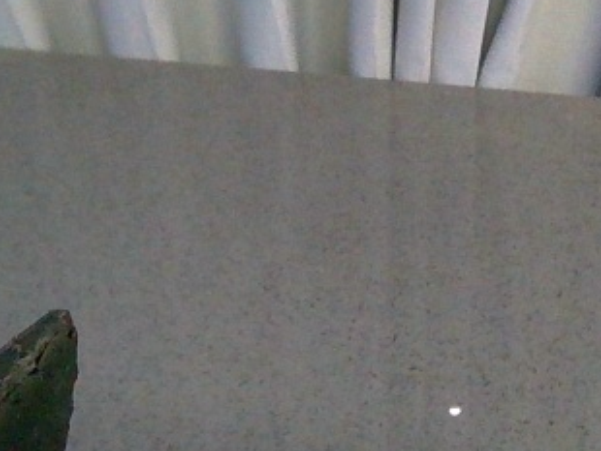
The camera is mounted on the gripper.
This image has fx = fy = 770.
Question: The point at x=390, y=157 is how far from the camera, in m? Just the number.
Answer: 0.564

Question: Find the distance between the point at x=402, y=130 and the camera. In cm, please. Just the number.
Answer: 59.5

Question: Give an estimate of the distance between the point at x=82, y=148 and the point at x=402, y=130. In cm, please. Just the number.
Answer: 24.7

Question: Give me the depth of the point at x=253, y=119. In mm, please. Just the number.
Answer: 625

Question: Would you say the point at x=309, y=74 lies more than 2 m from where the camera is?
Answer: no

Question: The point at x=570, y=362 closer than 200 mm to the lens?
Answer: no

